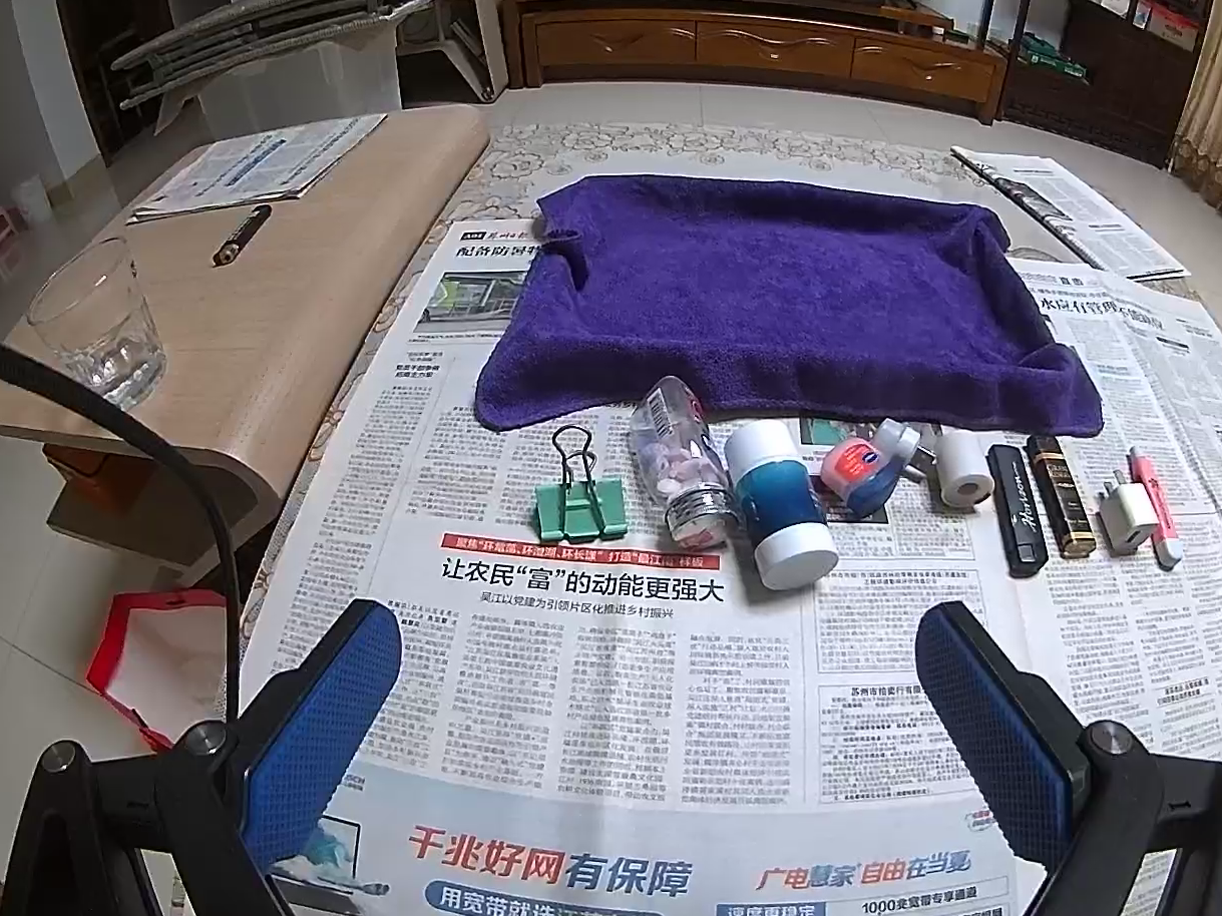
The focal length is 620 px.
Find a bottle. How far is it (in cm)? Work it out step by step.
Location: (678, 463)
Edge pixels: (651, 390), (709, 546)
Size in the image = √((709 − 651)² + (546 − 390)²) = 166 px
Physical size ≈ 8.2 cm
Depth = focal length × physical size / size in the image = 620 × 8.2 / 166 = 30.6 cm
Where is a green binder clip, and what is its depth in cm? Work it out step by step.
Location: (582, 509)
Edge pixels: (537, 487), (618, 478)
Size in the image = √((618 − 537)² + (487 − 478)²) = 81 px
Physical size ≈ 3.8 cm
Depth = focal length × physical size / size in the image = 620 × 3.8 / 81 = 29.1 cm
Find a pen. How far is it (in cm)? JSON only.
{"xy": [1168, 545], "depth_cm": 26.3}
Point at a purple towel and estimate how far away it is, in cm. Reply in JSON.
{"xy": [783, 296], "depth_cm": 40.6}
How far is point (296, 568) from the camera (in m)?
0.269
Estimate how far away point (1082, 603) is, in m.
0.257
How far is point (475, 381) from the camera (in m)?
0.355
